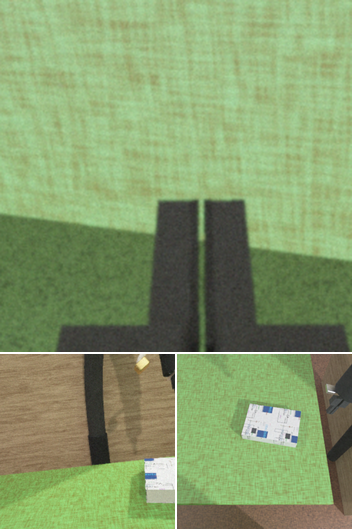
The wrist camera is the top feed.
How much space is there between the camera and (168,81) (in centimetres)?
33.4

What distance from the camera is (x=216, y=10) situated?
30.5cm

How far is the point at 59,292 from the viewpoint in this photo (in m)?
0.731

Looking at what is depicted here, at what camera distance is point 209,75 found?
32.6 centimetres

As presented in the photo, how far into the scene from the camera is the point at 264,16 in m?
0.300

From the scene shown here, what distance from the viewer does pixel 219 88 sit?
32.8 centimetres

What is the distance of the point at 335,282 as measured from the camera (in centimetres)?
70.7

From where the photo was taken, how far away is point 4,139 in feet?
1.275

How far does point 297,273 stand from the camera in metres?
0.721
